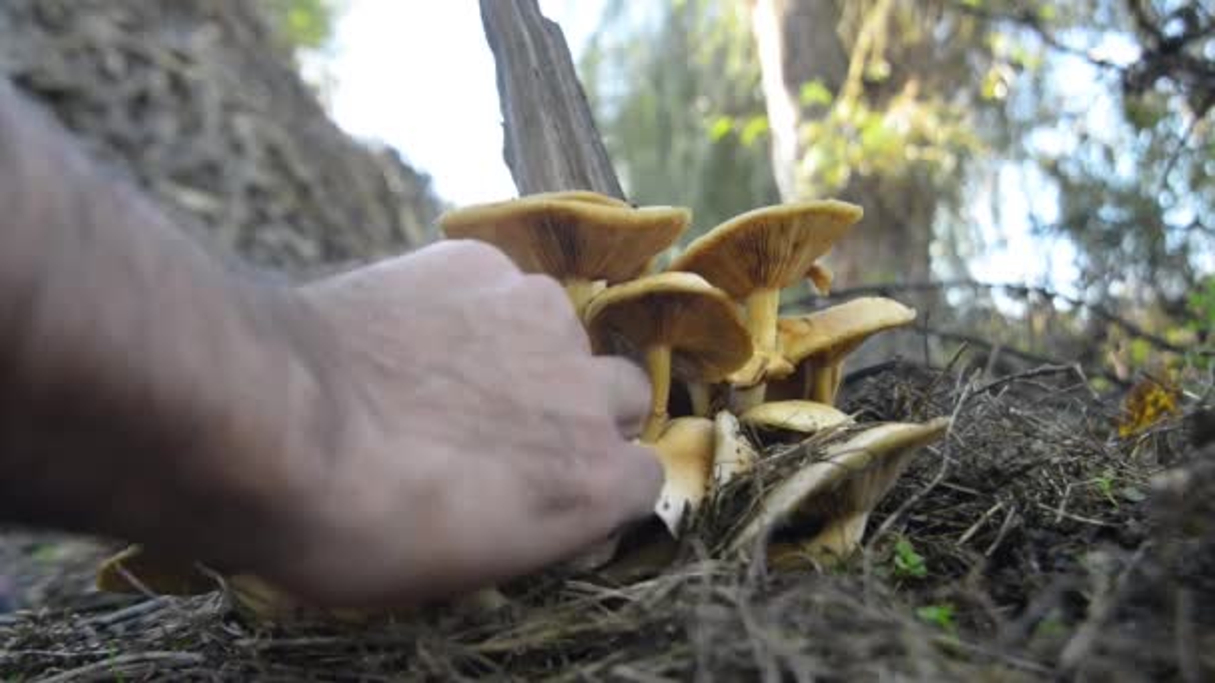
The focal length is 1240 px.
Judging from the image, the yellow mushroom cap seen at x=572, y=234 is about 6.6 centimetres long.
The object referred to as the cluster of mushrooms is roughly 23.9 centimetres long.
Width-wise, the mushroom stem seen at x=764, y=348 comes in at 1.3 centimetres.
